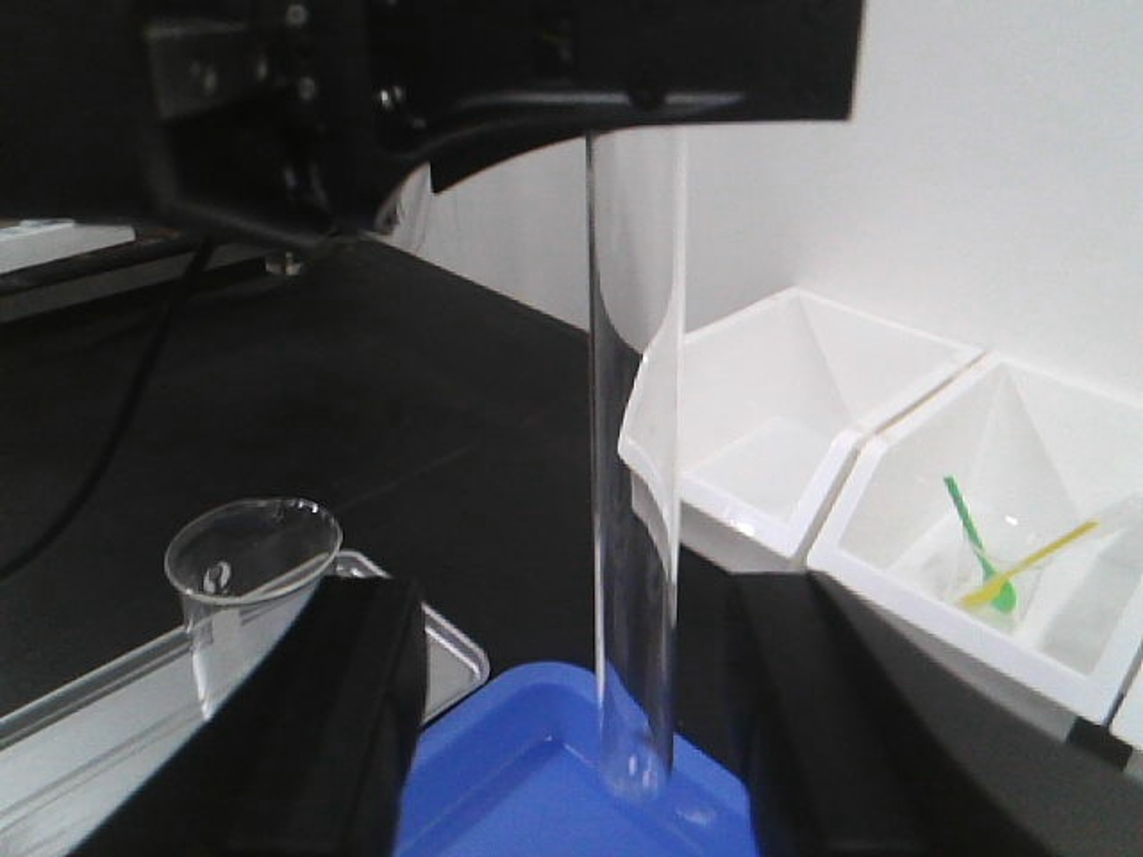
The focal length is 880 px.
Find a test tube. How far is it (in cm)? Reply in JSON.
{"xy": [636, 168], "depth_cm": 13.6}
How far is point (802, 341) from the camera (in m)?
0.702
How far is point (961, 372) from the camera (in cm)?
60.3
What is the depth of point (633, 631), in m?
0.156
